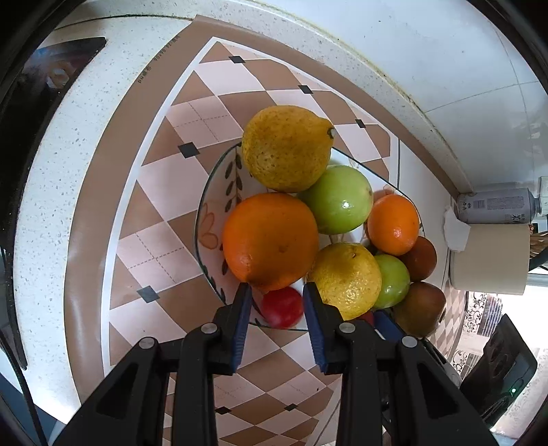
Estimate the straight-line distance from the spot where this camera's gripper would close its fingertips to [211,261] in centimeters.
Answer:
4.5

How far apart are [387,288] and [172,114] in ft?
0.789

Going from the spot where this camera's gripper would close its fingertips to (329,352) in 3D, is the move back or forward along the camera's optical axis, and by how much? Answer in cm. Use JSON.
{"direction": "back", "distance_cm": 6.7}

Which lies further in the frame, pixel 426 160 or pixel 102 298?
pixel 426 160

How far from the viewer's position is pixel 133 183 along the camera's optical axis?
0.134 metres

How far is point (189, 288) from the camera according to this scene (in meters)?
0.152

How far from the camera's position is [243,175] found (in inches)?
6.04

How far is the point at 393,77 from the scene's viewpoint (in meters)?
0.191

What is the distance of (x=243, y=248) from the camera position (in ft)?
0.377

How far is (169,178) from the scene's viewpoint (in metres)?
0.145

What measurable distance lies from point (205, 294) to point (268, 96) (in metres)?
0.192

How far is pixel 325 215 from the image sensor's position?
0.139 m

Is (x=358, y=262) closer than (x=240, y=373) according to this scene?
Yes

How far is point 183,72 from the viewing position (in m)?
0.143

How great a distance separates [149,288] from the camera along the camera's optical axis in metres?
0.139

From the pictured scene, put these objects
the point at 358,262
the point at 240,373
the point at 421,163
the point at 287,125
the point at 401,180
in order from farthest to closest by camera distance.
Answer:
1. the point at 421,163
2. the point at 401,180
3. the point at 240,373
4. the point at 358,262
5. the point at 287,125

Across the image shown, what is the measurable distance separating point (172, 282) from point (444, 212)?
0.460m

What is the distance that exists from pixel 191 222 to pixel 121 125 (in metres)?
0.109

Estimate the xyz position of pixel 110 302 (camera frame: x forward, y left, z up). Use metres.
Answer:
(0.124, 0.134, -0.056)

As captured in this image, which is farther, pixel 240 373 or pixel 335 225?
pixel 240 373

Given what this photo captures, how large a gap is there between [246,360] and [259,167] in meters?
0.166

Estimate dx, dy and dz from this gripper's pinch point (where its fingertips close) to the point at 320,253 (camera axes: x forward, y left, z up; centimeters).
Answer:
(2.2, -3.4, 2.0)

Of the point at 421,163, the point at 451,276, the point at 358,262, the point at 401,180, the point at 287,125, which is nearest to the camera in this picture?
the point at 287,125

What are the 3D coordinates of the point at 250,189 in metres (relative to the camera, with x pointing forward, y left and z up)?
(0.160, 0.019, 0.034)

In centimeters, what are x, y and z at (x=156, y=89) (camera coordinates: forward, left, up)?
(13.4, 10.9, 13.0)

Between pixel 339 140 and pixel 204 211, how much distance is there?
16.7cm

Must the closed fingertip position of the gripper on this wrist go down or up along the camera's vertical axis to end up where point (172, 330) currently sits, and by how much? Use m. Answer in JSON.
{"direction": "down", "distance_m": 0.045}
